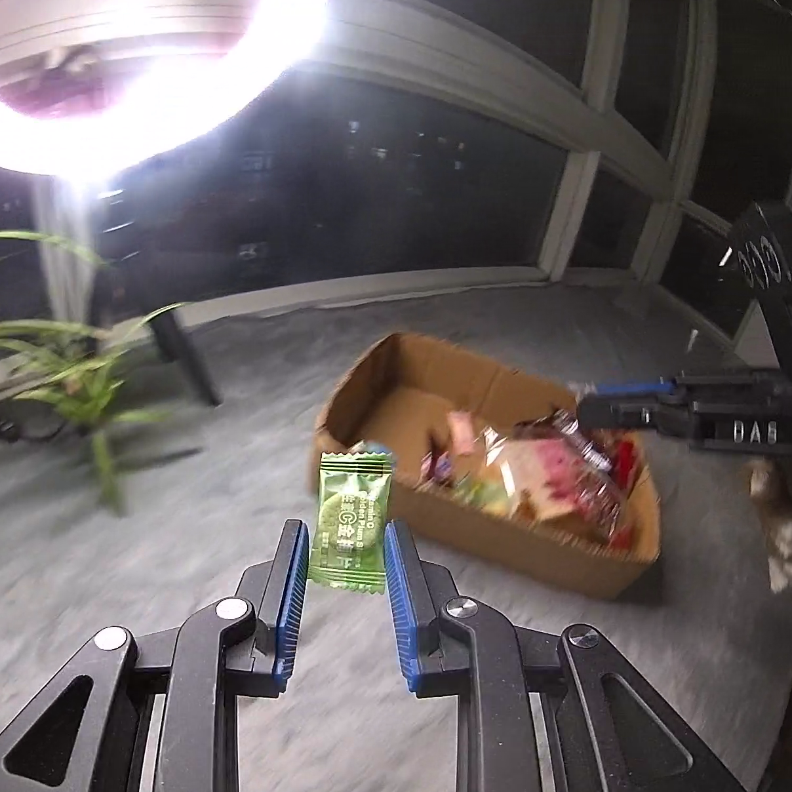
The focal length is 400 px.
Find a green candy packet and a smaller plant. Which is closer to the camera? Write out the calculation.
Green candy packet: pixel (352, 516), depth ≈ 12.8 cm
Smaller plant: pixel (86, 392), depth ≈ 23.9 cm
Compare the depths: 12.8 < 23.9
Closer to the camera: green candy packet
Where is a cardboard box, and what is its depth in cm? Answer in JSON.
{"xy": [518, 536], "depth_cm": 22.7}
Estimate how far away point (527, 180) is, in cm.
60.4
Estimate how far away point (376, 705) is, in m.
0.19
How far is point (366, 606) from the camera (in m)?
0.23
